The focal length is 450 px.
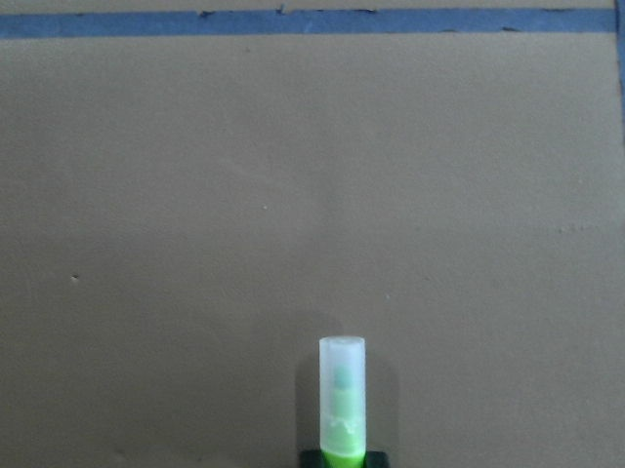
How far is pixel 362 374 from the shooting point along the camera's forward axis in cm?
15.7

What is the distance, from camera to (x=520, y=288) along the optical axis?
0.558 feet

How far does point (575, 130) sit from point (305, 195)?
108 mm

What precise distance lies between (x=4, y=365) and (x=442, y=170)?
178 mm

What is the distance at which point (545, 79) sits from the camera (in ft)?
0.58

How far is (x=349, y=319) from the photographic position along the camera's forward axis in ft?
0.55

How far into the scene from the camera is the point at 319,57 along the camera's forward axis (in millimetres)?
177

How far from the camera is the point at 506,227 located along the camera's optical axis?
0.564 feet

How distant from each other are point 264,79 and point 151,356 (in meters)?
0.11

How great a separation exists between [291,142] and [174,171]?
4.6cm

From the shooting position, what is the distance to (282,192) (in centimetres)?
17.2

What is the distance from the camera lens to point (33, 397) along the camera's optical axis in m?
0.16

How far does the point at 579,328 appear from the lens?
6.66 inches

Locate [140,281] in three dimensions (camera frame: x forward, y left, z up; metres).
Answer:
(0.168, 0.064, -0.017)

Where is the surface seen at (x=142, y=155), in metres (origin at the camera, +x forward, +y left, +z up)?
(0.173, 0.065, 0.031)

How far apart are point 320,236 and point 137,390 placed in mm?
87

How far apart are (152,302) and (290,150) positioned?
0.08 m

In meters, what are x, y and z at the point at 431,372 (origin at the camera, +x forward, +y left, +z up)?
(0.167, -0.043, -0.050)
